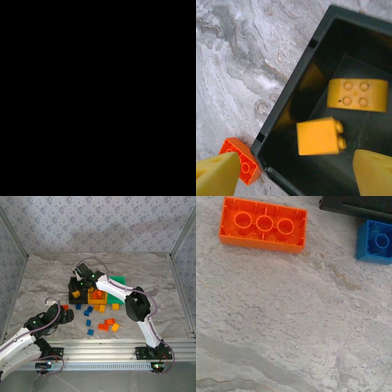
Could you figure out which of the red-orange lego at x=263, y=225 and the spot at x=359, y=225 is farther away?
The spot at x=359, y=225.
The spot at x=255, y=366 is how far from the camera? Measure in inches.
7.6 inches.
Please report the distance between the lens and the spot at x=315, y=218. Measure in inches.
8.4 inches.
From this vantage point, how far off is the spot at x=223, y=306? Measure in inches.
7.6 inches.
Report the depth value at the spot at x=374, y=310. Measure in inches.
8.5 inches.
